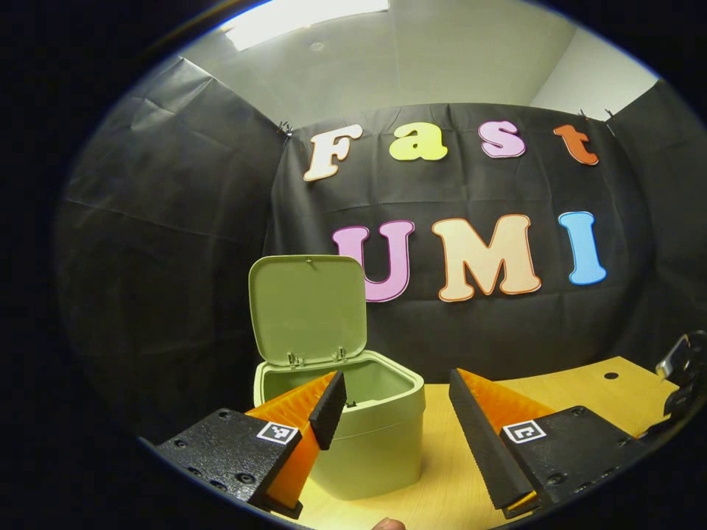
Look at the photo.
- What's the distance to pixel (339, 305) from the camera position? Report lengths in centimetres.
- 39 cm
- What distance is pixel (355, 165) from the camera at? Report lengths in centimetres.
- 85 cm
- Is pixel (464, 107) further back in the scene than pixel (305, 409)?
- yep
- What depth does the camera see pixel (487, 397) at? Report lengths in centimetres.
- 9 cm
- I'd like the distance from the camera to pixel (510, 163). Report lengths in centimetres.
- 61 cm
